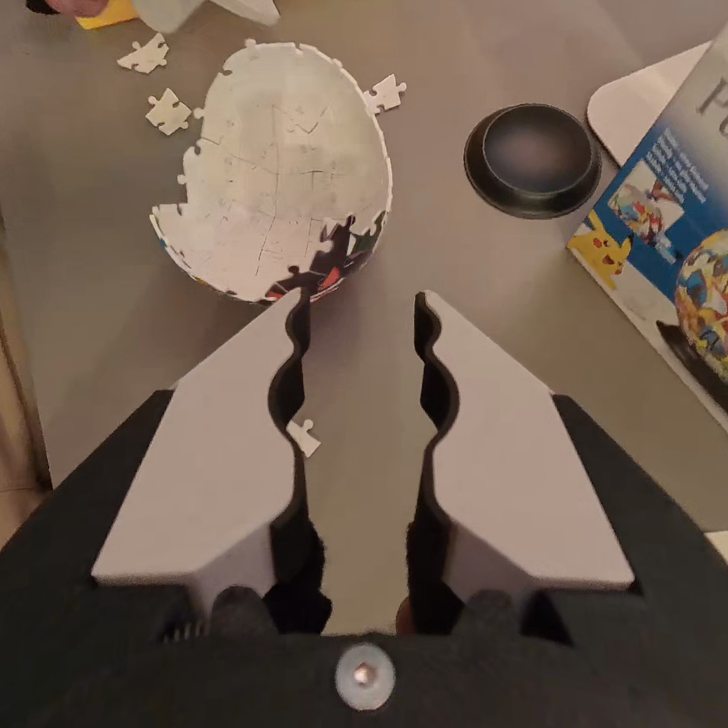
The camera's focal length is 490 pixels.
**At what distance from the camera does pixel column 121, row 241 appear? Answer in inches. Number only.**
12.6

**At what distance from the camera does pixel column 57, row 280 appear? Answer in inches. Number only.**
12.4

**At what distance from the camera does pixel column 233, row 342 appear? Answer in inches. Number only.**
4.2

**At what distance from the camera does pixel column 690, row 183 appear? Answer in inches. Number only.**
8.1

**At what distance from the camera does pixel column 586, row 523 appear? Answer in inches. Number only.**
2.8

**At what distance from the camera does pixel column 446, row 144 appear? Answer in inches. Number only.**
13.1

